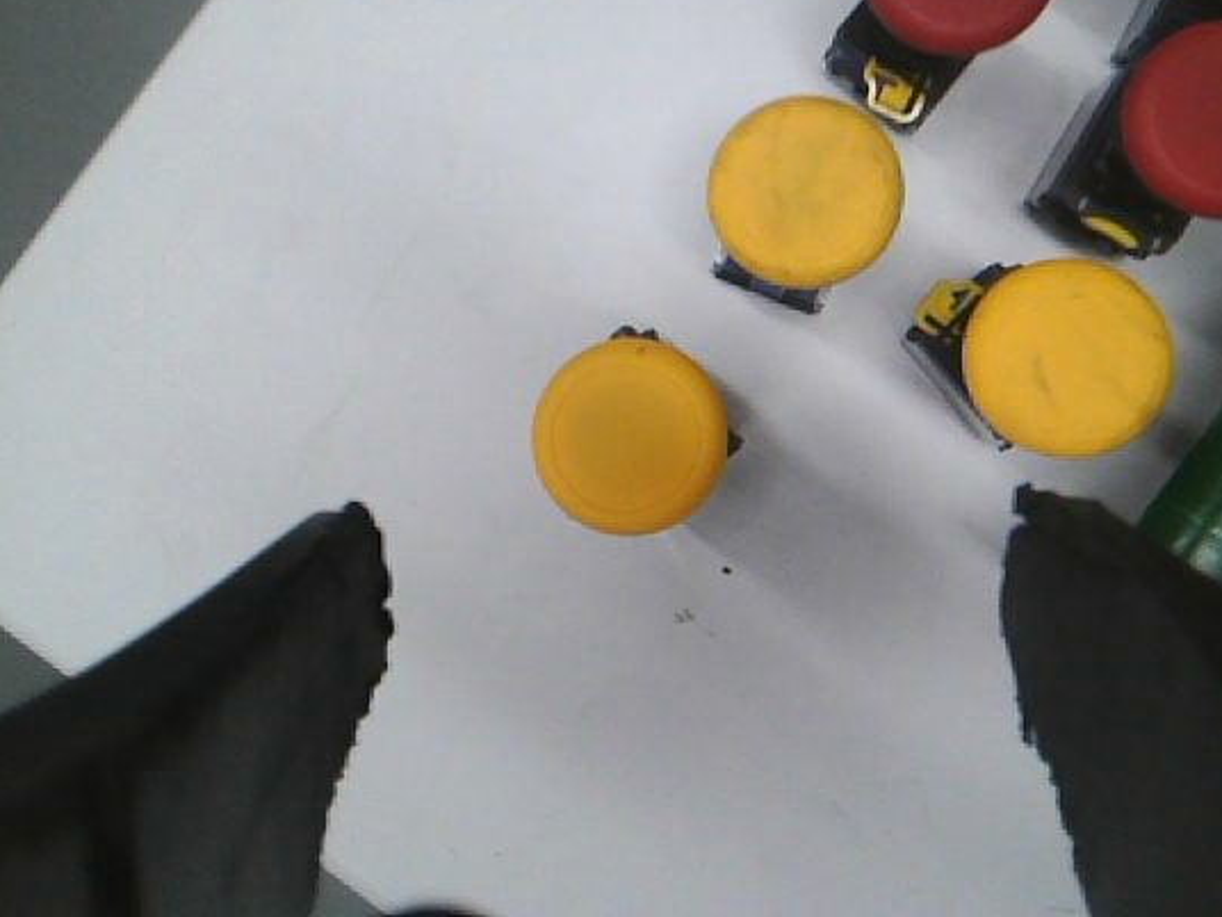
* **breadth of the round yellow push button at (x=632, y=416):** 37 millimetres.
* **the round yellow push button at (x=632, y=416) range from camera:** 215 millimetres.
